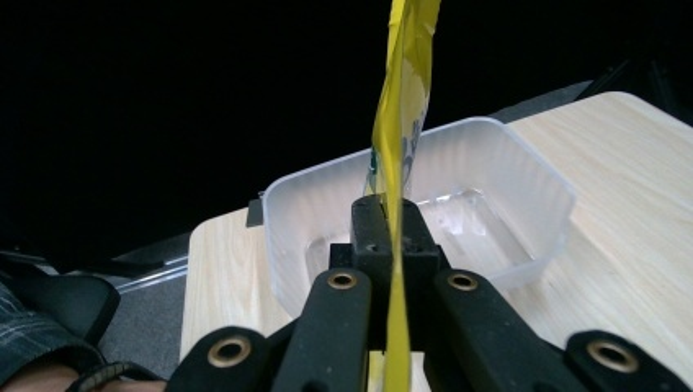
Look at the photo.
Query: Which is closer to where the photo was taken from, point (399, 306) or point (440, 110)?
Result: Point (399, 306) is in front.
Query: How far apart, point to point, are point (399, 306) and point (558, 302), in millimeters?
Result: Somewhere around 296 mm.
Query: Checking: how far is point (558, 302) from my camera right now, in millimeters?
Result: It's about 302 mm away.
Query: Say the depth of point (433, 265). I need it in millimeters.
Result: It's about 74 mm away.
